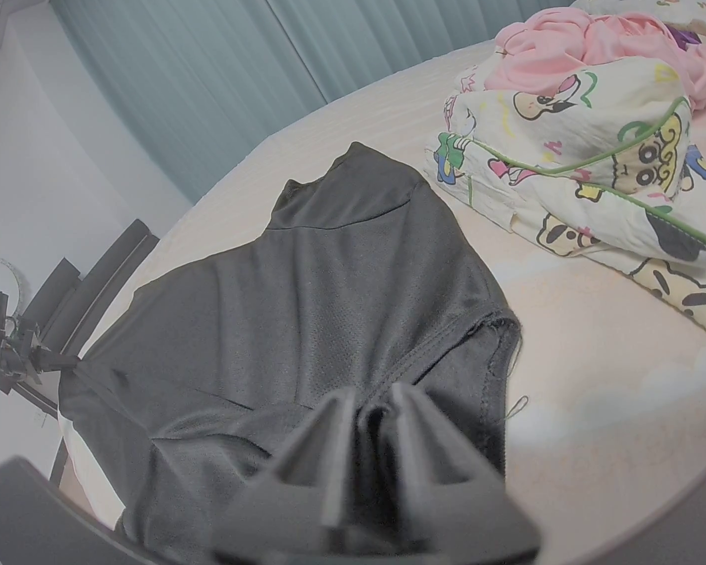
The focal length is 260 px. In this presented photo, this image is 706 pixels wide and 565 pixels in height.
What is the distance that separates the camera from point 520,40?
0.132 m

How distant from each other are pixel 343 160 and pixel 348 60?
1.310 metres

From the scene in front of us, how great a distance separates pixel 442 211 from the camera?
15.8 centimetres

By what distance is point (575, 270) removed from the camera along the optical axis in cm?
10.2

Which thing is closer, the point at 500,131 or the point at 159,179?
the point at 500,131

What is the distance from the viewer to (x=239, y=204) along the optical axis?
0.475 meters

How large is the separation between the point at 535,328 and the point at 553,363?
18 millimetres

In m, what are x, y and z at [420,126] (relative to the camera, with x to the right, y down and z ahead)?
(0.092, -0.212, 0.306)

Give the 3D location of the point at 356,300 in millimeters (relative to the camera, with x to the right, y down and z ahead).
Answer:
(2, 11, 153)

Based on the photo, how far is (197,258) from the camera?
0.387 meters

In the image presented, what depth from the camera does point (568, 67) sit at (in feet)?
0.334

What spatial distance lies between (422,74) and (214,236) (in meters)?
0.712

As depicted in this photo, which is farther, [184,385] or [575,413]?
[184,385]

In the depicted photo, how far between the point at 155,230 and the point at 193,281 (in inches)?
85.90

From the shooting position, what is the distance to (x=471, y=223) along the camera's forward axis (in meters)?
0.156

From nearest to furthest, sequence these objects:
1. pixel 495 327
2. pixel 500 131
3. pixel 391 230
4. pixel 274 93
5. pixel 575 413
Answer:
pixel 575 413
pixel 495 327
pixel 500 131
pixel 391 230
pixel 274 93

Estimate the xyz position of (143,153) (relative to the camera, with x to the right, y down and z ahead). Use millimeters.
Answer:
(-1857, -1068, 1709)

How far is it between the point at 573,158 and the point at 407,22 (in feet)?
4.849

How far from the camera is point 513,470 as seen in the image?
0.237ft

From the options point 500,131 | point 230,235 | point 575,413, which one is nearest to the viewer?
point 575,413

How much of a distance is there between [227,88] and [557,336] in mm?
1989

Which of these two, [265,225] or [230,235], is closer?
[265,225]

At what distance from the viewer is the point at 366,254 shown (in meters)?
0.179
